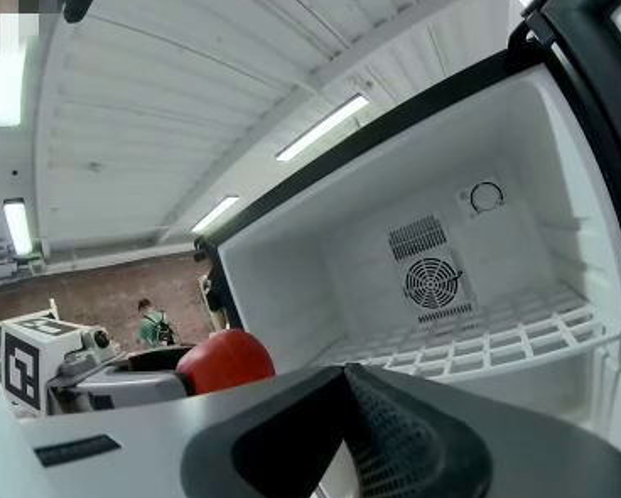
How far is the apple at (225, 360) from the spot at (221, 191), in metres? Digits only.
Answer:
3.54
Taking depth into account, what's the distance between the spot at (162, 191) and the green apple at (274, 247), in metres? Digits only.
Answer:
not in the image
